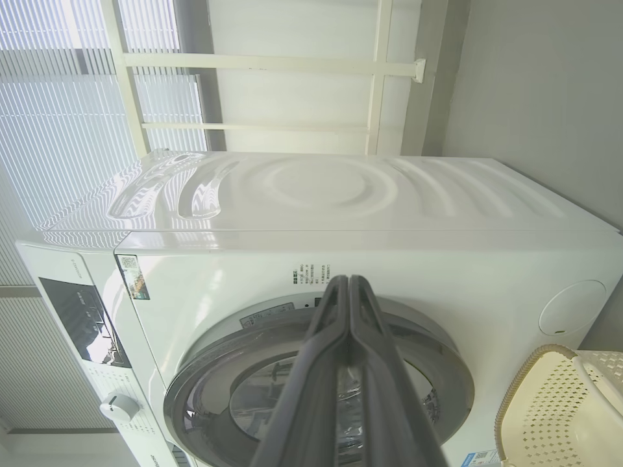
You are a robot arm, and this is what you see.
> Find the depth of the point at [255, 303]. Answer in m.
0.416
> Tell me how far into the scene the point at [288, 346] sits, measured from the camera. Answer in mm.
392
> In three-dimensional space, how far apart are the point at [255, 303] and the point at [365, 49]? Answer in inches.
44.1
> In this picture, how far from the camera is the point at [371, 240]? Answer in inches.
15.9
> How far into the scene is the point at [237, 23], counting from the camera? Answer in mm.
1169
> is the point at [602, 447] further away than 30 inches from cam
nope
